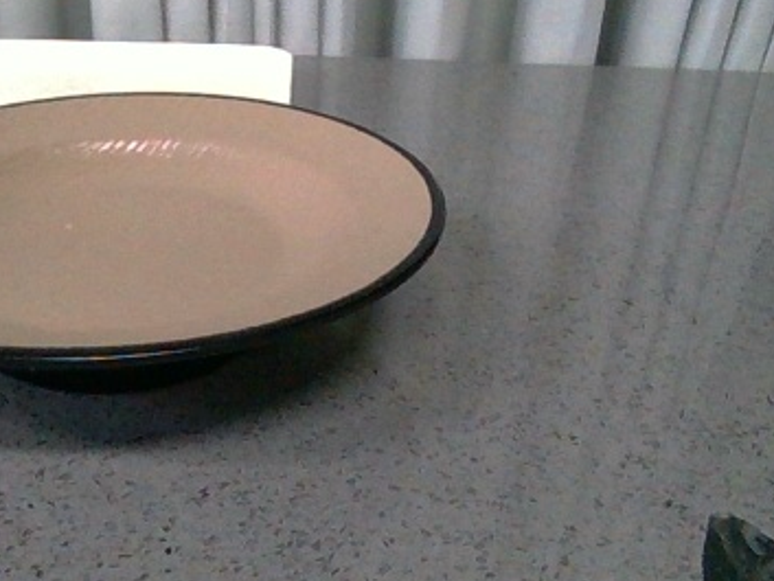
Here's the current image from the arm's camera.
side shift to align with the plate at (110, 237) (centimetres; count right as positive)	-6.7
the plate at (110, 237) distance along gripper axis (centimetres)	24.1
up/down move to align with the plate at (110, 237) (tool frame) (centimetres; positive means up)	-6.5
